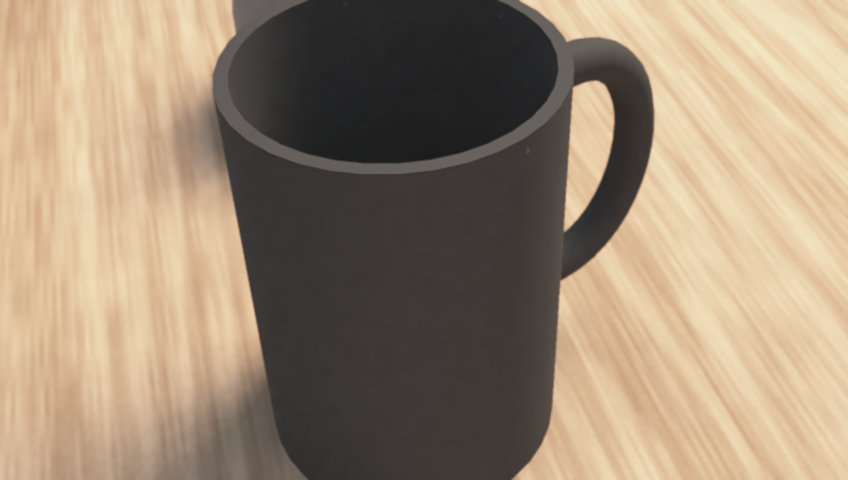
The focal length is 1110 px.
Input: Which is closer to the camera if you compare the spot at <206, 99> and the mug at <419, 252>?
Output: mug at <419, 252>
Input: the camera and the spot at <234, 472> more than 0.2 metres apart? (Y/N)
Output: Y.
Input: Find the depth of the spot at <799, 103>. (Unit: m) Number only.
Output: 0.376
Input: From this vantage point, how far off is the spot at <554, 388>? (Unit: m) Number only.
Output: 0.285
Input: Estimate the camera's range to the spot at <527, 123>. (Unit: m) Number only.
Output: 0.203
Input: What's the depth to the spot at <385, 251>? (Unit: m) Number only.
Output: 0.205
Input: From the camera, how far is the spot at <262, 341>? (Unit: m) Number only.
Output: 0.250
